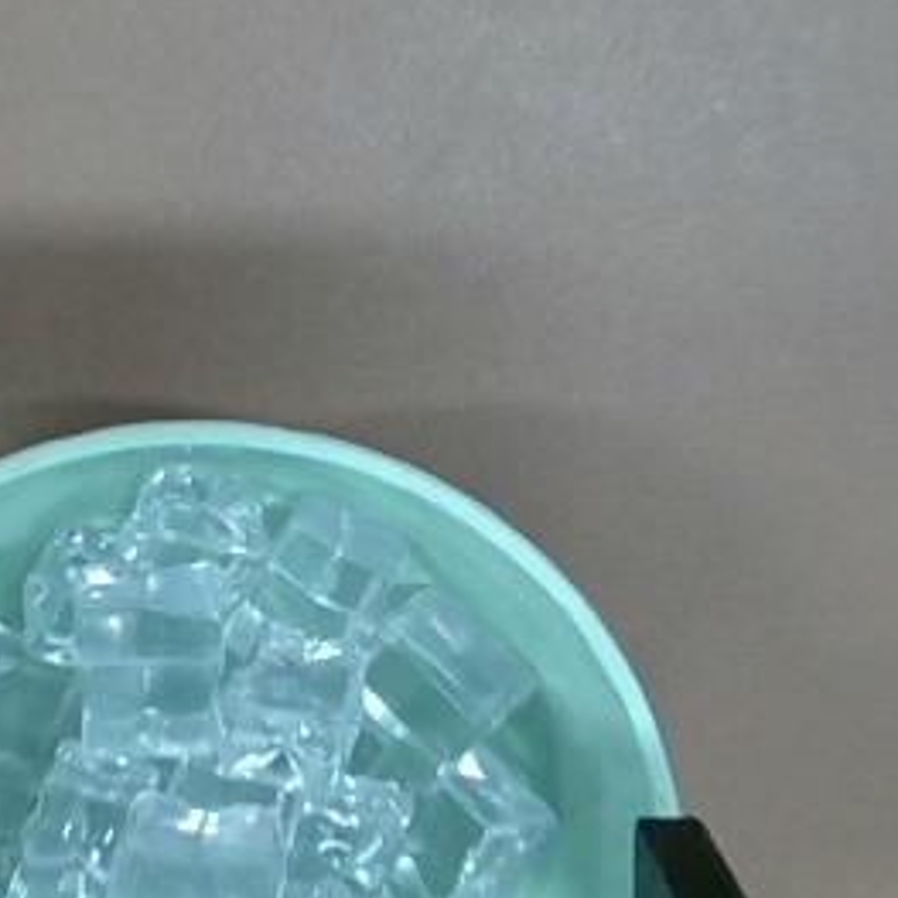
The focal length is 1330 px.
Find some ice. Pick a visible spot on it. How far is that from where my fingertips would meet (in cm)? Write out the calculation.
Where the fingertips would meet: pixel (248, 851), depth ≈ 16.4 cm
Ice: pixel (483, 824), depth ≈ 20.3 cm
Ahead = object depth − fingertip depth = 20.3 − 16.4 = 3.9 cm
Right of the fingertips ≈ 3.3 cm
Down from the fingertips ≈ 1.0 cm
Distance = √(ahead² + right² + down²) = √(3.9² + 3.3² + 1.0²) = 5.2 cm
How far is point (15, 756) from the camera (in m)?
0.205
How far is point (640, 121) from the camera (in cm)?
22.0
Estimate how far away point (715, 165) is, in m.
0.221
